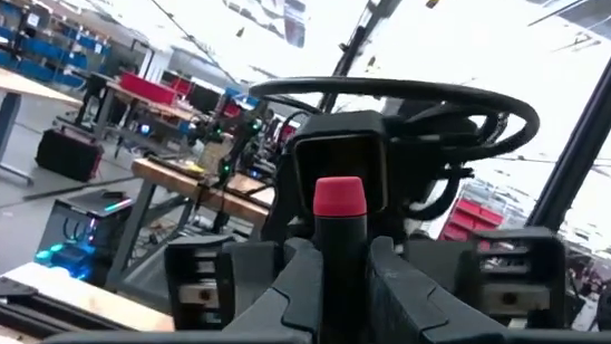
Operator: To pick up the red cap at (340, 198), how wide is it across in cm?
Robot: around 1.3 centimetres
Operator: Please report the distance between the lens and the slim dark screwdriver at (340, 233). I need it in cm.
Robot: around 9.5 centimetres
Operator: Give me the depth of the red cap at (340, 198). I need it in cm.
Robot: around 9.5 centimetres
